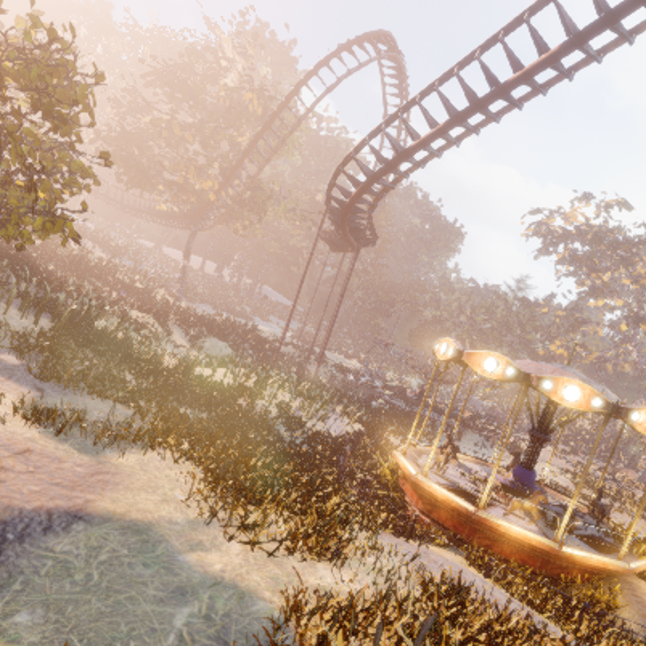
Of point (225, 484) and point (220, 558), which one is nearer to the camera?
point (220, 558)

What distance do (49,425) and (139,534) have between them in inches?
145

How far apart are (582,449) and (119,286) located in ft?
140

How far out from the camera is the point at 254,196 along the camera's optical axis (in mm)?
40828

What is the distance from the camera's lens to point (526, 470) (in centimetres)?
1468

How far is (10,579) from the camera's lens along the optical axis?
501cm

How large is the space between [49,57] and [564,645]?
39.5ft

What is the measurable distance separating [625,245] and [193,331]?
41.3 m

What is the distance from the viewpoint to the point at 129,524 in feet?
21.9

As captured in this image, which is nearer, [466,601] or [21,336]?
[466,601]

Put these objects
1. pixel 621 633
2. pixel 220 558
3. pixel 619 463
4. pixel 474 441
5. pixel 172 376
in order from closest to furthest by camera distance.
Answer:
1. pixel 220 558
2. pixel 621 633
3. pixel 172 376
4. pixel 474 441
5. pixel 619 463

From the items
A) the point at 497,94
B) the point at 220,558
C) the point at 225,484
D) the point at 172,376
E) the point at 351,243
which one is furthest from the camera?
the point at 351,243

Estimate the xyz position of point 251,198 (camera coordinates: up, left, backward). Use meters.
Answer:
(9.84, 5.58, -44.12)

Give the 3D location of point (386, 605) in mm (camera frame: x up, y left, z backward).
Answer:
(-3718, -841, -6334)

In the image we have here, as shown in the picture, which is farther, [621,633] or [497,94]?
[497,94]

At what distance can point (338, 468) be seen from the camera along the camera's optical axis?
17.0 meters

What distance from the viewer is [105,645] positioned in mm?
4487

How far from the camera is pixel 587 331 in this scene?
239 ft

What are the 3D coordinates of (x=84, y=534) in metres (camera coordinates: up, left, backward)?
(-2.54, 2.80, -6.15)

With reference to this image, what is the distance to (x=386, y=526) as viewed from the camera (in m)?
12.7

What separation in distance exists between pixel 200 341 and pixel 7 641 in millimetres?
27755

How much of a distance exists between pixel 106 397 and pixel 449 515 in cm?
877

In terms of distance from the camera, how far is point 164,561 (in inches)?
238
